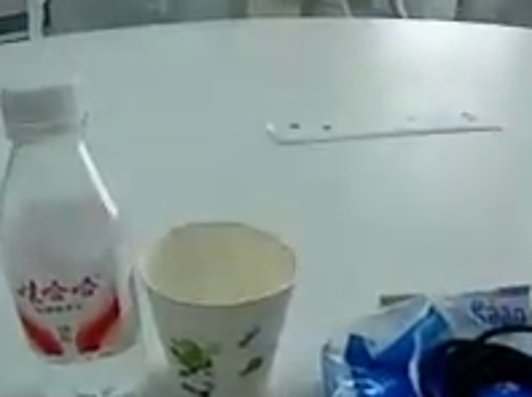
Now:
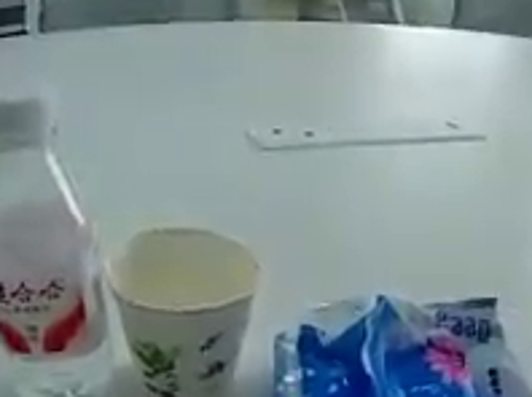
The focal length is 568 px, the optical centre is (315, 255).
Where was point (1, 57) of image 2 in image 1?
[10, 60]
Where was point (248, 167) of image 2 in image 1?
[269, 162]
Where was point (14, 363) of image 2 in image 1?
[44, 366]
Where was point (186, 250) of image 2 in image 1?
[220, 244]
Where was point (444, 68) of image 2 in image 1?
[456, 60]
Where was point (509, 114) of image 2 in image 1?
[524, 104]
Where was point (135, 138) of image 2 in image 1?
[151, 136]
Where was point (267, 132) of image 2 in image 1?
[285, 127]
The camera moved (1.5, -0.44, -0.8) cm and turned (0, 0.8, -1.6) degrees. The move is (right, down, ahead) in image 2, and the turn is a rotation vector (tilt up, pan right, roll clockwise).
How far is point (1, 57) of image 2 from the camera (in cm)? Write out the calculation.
In image 1: (10, 60)
Lens distortion: too large to triangulate
Estimated depth ~ 80.8 cm
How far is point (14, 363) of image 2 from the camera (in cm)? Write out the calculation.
In image 1: (44, 366)
Lens distortion: too large to triangulate
Estimated depth ~ 23.5 cm
